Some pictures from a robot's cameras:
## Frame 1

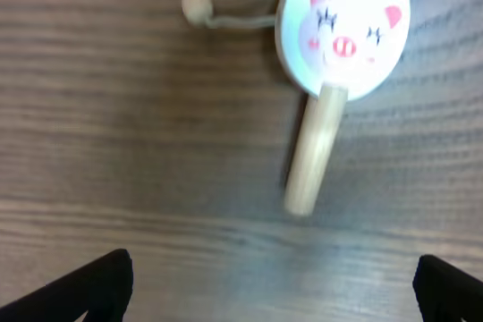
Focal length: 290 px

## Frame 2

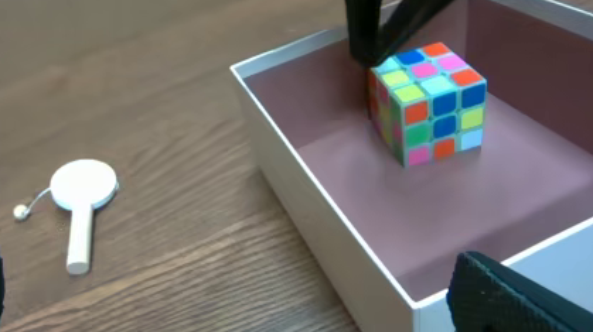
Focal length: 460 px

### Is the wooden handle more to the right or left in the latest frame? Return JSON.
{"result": "left"}

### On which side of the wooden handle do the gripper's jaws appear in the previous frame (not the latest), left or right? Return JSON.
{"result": "left"}

